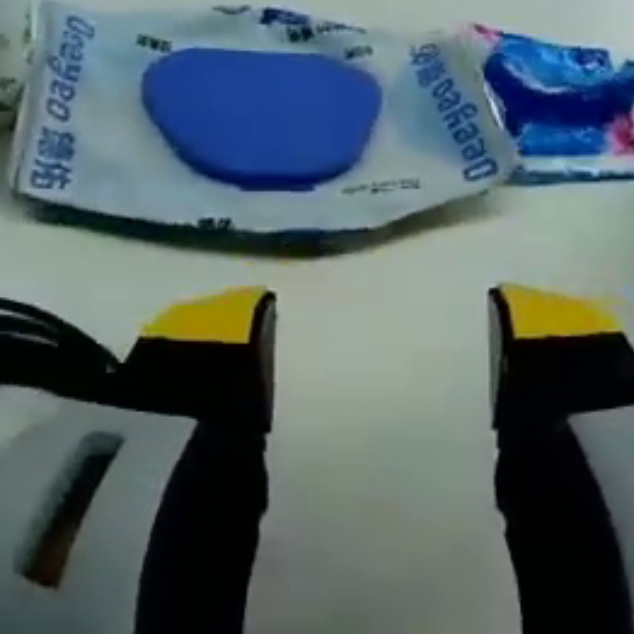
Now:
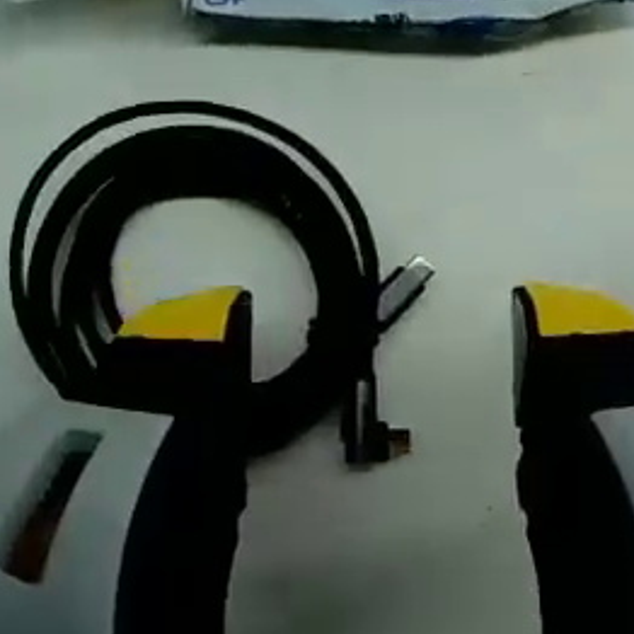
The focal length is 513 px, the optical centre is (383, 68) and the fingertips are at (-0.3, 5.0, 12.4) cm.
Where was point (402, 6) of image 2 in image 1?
[232, 206]
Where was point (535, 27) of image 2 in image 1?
[380, 232]
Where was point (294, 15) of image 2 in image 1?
[117, 211]
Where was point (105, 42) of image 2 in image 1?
out of view
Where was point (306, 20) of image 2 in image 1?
[128, 218]
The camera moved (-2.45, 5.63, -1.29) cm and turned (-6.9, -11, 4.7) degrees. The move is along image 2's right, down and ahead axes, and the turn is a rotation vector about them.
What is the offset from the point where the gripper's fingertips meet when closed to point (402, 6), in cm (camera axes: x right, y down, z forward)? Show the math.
Match in image 1: (232, 206)
Lens distortion: small
Corrected for the turn = (232, 206) rotated by (6.9, 11, -4.7) degrees = (345, 145)
Parallax in y = 145 - 6 = 139 px
Pixels from centre = 145 - 68 = 77 px
Depth = (focal length * move down - pixels from centre * move ahead) / parallax = (513 * 5.63 - 77 * (-1.29)) / 139 = (2888.19 - (-99.33)) / 139 = 2987.52 / 139 = 21.5 cm
Right of the camera = (x - centre x) * depth / focal length = (402 - 383) * 21.5 / 513 = 0.8 cm
Down from the camera = (y - centre y) * depth / focal length = (6 - 68) * 21.5 / 513 = -2.6 cm
From the fingertips = (right, down, depth) - fingertips = (0.8, -2.6, 21.5) - (-0.3, 5.0, 12.4) = (1.1, -7.6, 9.1) cm
Between the fingers? no
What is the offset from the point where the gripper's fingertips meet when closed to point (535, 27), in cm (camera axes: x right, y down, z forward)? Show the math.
Match in image 1: (380, 232)
Lens distortion: small
Corrected for the turn = (380, 232) rotated by (6.9, 11, -4.7) degrees = (489, 164)
Parallax in y = 164 - 27 = 137 px
Pixels from centre = 164 - 68 = 96 px
Depth = (focal length * move down - pixels from centre * move ahead) / parallax = (513 * 5.63 - 96 * (-1.29)) / 137 = (2888.19 - (-123.84)) / 137 = 3012.03 / 137 = 22.0 cm
Right of the camera ≈ 6.8 cm
Down from the camera ≈ -1.8 cm
From the fingertips = (right, down, depth) - fingertips = (6.8, -1.8, 22.0) - (-0.3, 5.0, 12.4) = (7.1, -6.8, 9.6) cm
Between the fingers? no
